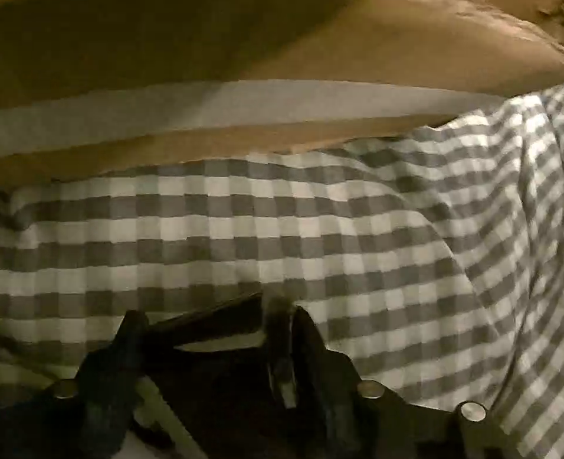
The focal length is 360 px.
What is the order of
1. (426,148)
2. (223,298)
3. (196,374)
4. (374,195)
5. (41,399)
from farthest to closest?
1. (426,148)
2. (374,195)
3. (223,298)
4. (196,374)
5. (41,399)

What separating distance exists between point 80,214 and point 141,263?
0.030 m

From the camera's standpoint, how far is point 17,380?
87 millimetres

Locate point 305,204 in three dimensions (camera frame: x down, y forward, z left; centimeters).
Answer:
(-1.1, 15.7, -1.0)

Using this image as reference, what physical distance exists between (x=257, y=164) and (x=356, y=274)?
63mm

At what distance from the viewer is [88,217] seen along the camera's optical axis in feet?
0.387

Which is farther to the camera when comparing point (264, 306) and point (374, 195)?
point (374, 195)

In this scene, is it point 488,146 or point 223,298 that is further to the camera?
point 488,146

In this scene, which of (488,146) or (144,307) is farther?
(488,146)

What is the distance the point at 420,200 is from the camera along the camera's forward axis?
18.0 centimetres

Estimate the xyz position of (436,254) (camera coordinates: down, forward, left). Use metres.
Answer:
(0.012, 0.164, -0.075)

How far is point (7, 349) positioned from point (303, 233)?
0.403ft

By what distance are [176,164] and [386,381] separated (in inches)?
4.92

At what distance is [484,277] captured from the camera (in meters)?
0.170

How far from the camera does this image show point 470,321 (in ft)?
0.504

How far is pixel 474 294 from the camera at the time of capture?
0.158 m

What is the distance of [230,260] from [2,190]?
9.3 cm

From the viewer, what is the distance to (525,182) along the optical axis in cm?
21.2

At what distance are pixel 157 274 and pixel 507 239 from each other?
18.3 centimetres

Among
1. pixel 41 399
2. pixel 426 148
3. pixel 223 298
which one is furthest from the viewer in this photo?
pixel 426 148

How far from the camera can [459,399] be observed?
0.474 feet

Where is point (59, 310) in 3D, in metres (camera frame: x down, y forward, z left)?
(0.028, 0.104, 0.074)

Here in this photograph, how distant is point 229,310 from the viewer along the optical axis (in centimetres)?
11.0
